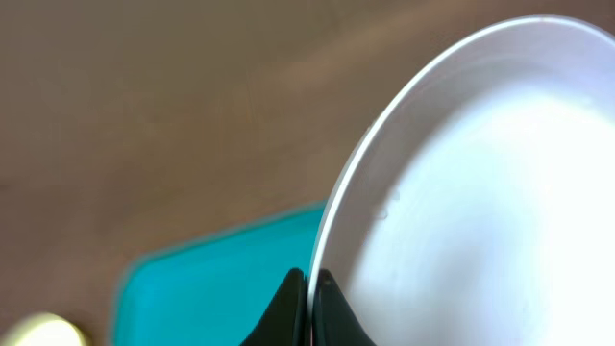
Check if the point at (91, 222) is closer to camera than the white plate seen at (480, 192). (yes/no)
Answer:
no
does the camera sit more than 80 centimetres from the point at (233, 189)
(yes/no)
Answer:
no
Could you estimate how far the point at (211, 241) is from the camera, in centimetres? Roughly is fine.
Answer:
38
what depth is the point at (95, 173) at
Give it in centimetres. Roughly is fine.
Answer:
51
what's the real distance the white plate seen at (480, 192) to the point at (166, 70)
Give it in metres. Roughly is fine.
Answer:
0.51
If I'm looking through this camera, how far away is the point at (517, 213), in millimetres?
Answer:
133
